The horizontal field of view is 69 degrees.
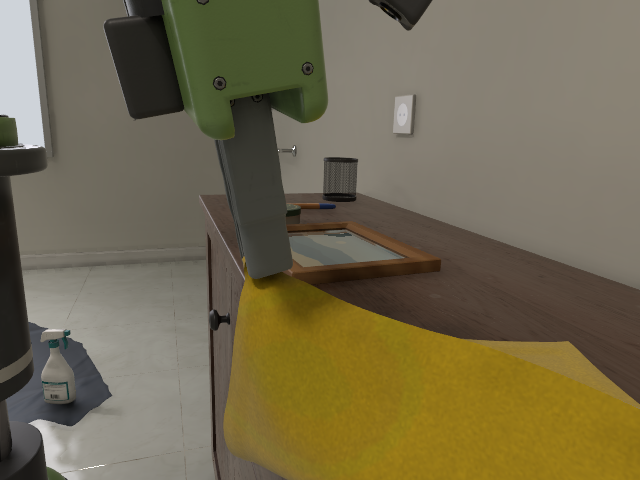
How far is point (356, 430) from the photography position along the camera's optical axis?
210 millimetres

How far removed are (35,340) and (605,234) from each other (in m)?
2.272

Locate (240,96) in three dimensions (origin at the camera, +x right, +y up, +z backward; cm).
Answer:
(-2.6, 4.7, -15.1)

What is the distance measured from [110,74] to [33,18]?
1.609 feet

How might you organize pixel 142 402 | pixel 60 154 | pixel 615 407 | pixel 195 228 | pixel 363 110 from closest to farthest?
pixel 615 407 → pixel 363 110 → pixel 142 402 → pixel 60 154 → pixel 195 228

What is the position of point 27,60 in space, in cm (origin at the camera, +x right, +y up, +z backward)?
(-177.2, 108.8, -280.5)

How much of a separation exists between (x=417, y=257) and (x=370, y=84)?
0.768m

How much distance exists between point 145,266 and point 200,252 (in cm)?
39.3

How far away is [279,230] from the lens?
0.224 meters

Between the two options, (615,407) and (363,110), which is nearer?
(615,407)

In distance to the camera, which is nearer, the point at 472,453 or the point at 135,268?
the point at 472,453

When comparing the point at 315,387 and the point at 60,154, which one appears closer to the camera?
the point at 315,387

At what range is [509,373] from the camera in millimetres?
203

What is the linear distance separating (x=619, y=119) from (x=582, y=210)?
11.9 centimetres

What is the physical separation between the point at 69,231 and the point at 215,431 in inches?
95.46

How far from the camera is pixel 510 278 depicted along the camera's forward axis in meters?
0.541

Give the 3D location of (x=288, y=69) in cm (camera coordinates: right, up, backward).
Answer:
(-1.0, 5.6, -15.3)

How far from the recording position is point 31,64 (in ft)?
9.240

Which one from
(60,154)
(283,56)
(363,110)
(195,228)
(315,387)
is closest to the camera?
(283,56)

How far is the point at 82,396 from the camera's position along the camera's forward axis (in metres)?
1.669

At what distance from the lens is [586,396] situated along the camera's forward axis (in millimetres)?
189

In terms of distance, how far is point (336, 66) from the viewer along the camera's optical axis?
1421mm

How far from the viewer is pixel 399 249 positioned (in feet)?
1.988
